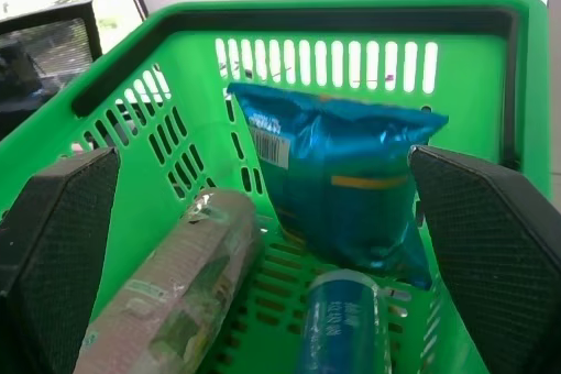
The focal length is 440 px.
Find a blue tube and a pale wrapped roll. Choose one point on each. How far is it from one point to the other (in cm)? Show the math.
Blue tube: pixel (345, 344), depth ≈ 24.1 cm
Pale wrapped roll: pixel (174, 300), depth ≈ 27.9 cm
Offset in the image plane ≈ 10.1 cm
Depth offset = 27.9 − 24.1 = 3.8 cm
Distance = √(offset in the image plane² + depth offset²) = √(10.1² + 3.8²) = 10.8 cm
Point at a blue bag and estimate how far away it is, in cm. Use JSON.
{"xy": [341, 173], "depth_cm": 27.3}
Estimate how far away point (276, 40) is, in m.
0.33
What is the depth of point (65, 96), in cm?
30.0
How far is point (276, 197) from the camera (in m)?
0.33
